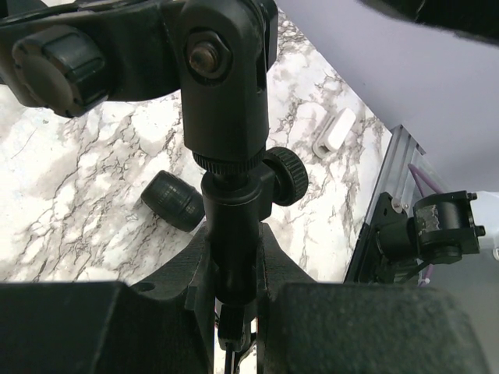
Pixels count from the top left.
Grasp planning: width of the knob at (61, 65)? Answer: 1.8 centimetres
Give me the depth of the knob at (61, 65). Answer: 6.0 centimetres
